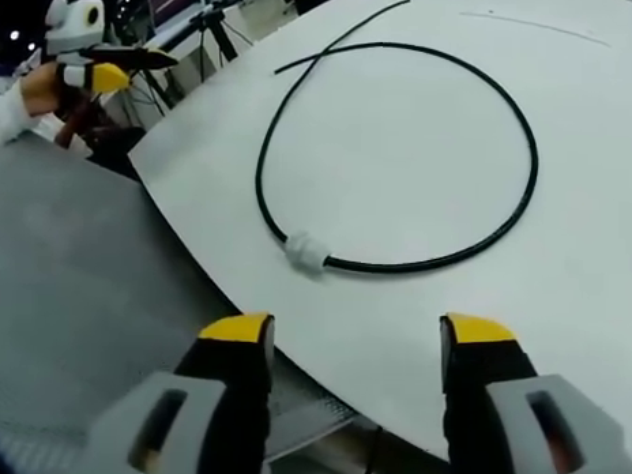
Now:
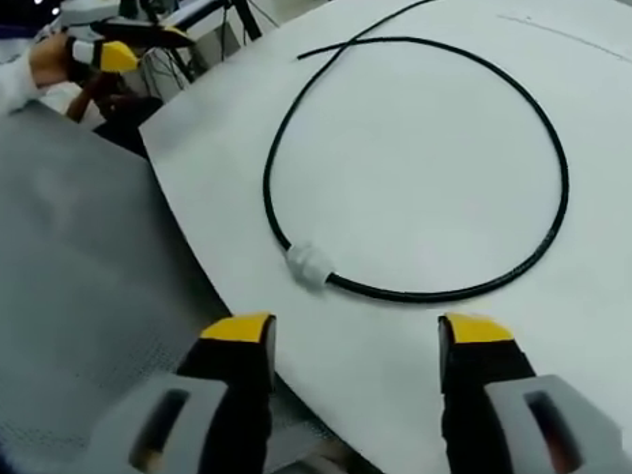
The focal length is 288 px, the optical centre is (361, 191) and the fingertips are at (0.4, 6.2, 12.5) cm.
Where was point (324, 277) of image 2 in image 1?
[321, 260]
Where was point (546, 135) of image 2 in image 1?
[515, 119]
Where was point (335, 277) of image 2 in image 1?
[332, 259]
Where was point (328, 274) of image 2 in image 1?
[325, 257]
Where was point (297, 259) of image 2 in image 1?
[295, 247]
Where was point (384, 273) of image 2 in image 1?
[375, 250]
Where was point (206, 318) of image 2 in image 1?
[209, 318]
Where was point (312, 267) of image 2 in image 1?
[310, 252]
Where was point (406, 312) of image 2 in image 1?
[399, 284]
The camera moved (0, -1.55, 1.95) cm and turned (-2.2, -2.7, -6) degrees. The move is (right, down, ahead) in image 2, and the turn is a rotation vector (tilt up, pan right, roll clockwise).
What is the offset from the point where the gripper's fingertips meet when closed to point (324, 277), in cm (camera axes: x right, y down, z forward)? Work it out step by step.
In image 1: (321, 260)
Lens distortion: small
Without the rotation = (321, 260) rotated by (2.2, 2.7, 6) degrees = (329, 244)
Shift in y = 244 - 277 = -33 px
Pixels from centre = 244 - 191 = 53 px
Depth = (focal length × move down - pixels from centre × move ahead) / shift = (288 × (-1.55) - 53 × 1.95) / (-33) = (-446.4 - 103.35) / (-33) = -549.75 / (-33) = 16.7 cm
Right of the camera ≈ -2.2 cm
Down from the camera ≈ 5.2 cm
Offset = (right, down, depth) - fingertips = (-2.2, 5.2, 16.7) - (0.4, 6.2, 12.5) = (-2.6, -1.0, 4.2) cm
Between the fingers? no
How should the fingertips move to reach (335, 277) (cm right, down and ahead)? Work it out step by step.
In image 1: (332, 259)
Lens distortion: small
Without the rotation = (332, 259) rotated by (2.2, 2.7, 6) degrees = (340, 245)
Shift in y = 245 - 277 = -32 px
Pixels from centre = 245 - 191 = 54 px
Depth = (focal length × move down - pixels from centre × move ahead) / shift = (288 × (-1.55) - 54 × 1.95) / (-32) = (-446.4 - 105.3) / (-32) = -551.7 / (-32) = 17.2 cm
Right of the camera ≈ -1.6 cm
Down from the camera ≈ 5.3 cm
Offset = (right, down, depth) - fingertips = (-1.6, 5.3, 17.2) - (0.4, 6.2, 12.5) = (-2.0, -0.9, 4.7) cm
Between the fingers? no
